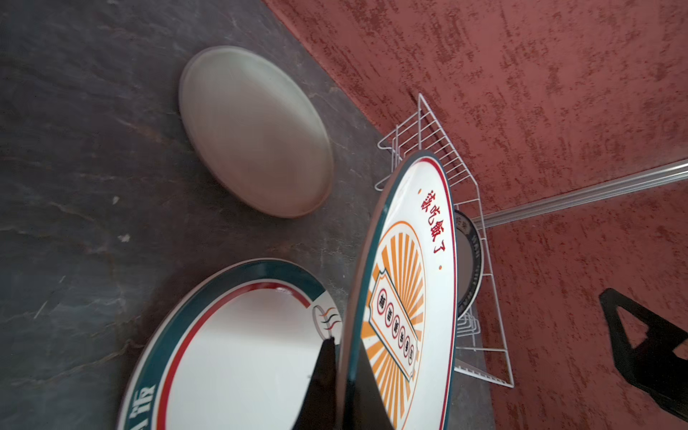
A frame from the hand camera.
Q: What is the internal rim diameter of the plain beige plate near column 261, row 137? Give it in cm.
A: Around 19.0 centimeters.
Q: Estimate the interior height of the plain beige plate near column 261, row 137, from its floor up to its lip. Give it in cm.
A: Around 1.6 centimeters.
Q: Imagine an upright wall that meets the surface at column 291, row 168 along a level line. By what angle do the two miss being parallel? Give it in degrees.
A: Around 88 degrees.
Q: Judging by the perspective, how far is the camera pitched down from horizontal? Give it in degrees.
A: Around 38 degrees.
